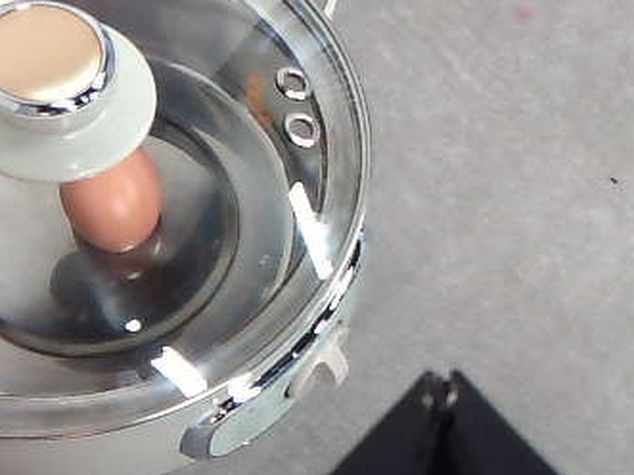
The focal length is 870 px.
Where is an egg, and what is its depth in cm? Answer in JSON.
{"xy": [113, 205], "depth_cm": 38.1}
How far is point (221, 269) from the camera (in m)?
0.430
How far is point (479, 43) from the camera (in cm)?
57.8
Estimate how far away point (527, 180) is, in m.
0.546
